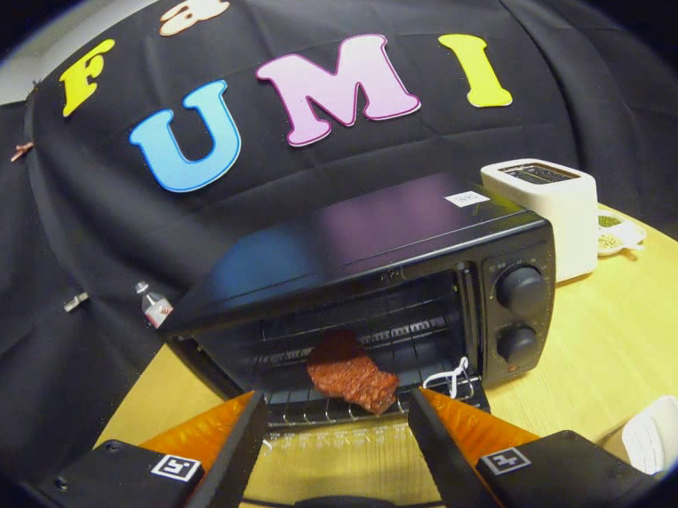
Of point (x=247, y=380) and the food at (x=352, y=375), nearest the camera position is the food at (x=352, y=375).
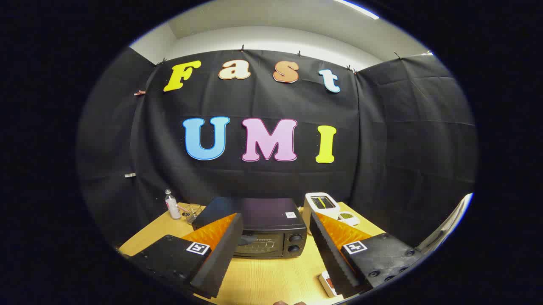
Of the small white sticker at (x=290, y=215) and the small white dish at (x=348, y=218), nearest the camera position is the small white sticker.
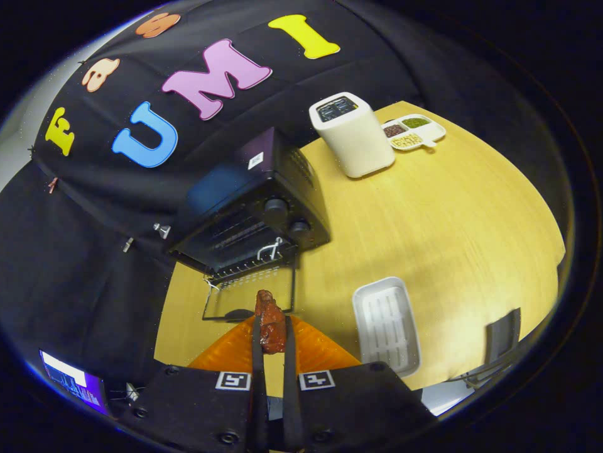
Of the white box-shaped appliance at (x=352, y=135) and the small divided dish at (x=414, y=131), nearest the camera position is the white box-shaped appliance.
